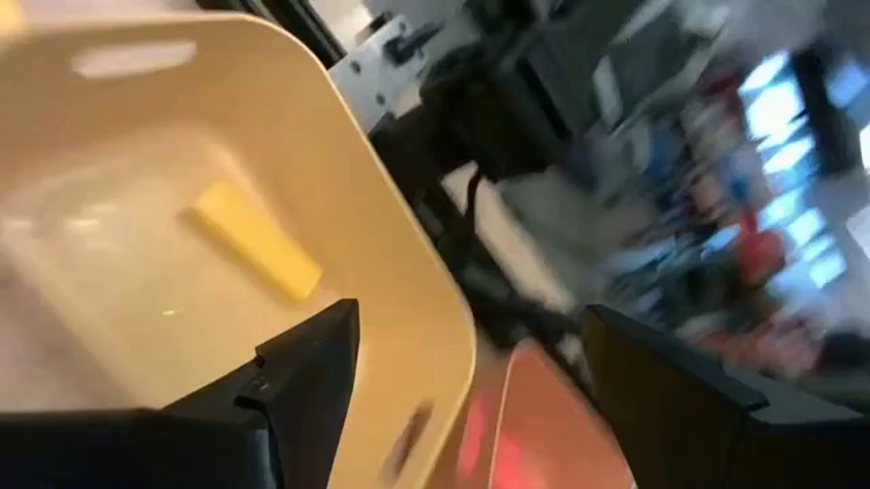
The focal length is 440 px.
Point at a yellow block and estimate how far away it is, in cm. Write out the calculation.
Pixel: (256, 241)
Opposite edges: (206, 192), (310, 291)
Size in the image = √((310 − 206)² + (291 − 192)²) = 144 px
Physical size ≈ 7.6 cm
Depth = focal length × physical size / size in the image = 440 × 7.6 / 144 = 23.2 cm
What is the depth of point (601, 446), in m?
0.35
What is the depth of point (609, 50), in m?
0.26
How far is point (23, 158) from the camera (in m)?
0.17
